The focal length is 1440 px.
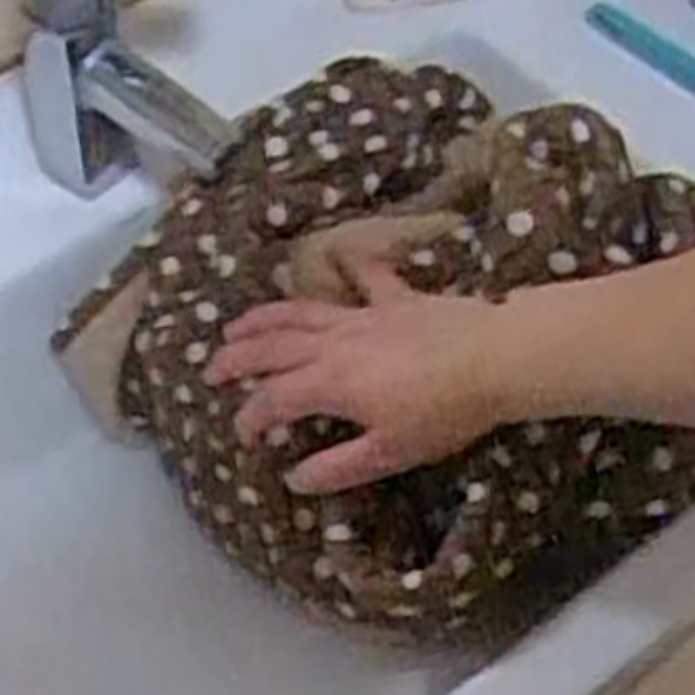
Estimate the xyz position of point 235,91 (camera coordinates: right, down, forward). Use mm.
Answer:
(-79, -180, 1013)

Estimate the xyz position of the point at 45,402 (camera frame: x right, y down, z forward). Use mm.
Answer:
(-189, 35, 888)

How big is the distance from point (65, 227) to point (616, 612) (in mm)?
383

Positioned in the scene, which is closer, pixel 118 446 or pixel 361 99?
pixel 361 99

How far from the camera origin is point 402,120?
2.726 feet

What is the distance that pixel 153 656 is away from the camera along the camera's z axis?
1.004 meters

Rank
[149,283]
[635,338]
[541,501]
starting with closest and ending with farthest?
1. [635,338]
2. [541,501]
3. [149,283]

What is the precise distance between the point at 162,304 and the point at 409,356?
0.610ft

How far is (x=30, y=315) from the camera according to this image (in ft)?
2.752

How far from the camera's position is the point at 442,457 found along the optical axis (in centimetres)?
68.4

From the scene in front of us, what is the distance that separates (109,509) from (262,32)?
0.342 metres

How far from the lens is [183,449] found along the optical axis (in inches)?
32.07

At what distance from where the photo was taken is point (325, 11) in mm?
1021

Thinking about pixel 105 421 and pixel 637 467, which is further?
pixel 105 421

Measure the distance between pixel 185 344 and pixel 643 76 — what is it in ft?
1.303

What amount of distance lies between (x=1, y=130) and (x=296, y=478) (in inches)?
12.60

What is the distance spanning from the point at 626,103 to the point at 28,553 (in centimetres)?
50.0

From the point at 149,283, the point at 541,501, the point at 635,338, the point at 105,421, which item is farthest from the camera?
the point at 105,421

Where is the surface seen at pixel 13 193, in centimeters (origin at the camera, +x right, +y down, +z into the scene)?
(-20.1, -9.3, 85.5)

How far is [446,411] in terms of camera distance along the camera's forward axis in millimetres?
662

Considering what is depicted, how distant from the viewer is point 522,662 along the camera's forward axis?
674 mm

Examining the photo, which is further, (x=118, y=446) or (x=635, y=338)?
(x=118, y=446)

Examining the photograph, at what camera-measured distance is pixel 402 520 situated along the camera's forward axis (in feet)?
2.285
